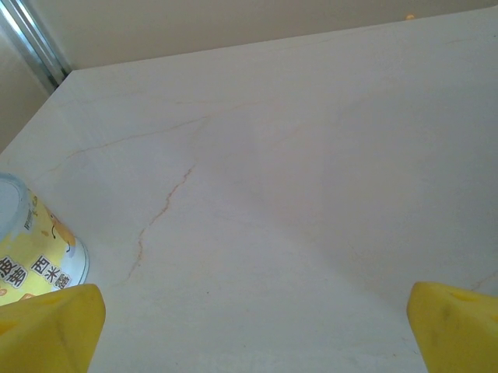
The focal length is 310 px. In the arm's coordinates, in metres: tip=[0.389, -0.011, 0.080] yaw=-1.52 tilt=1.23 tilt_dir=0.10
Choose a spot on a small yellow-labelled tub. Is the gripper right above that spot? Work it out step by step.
Small yellow-labelled tub: at (35, 256)
Where the gripper would land: (273, 362)
Gap right in the image: about -0.117 m
Gap up in the image: about 0.043 m
Image right, in the arm's axes = (cos(yaw), sin(yaw)) = (cos(-1.52), sin(-1.52)) = (0.051, -0.999)
Image up, in the arm's axes = (-sin(yaw), cos(yaw)) = (0.999, 0.051)
Move = gap right * image right + gap up * image up = -0.117 * (0.051, -0.999) + 0.043 * (0.999, 0.051) = (0.037, 0.119) m
Target = tip + move = (0.389, -0.011) + (0.037, 0.119) = (0.426, 0.108) m
Length of the move = sqrt(0.037^2 + 0.119^2) = 0.125 m
Lined up (within 0.02 m)? 0.125 >= 0.02, so no
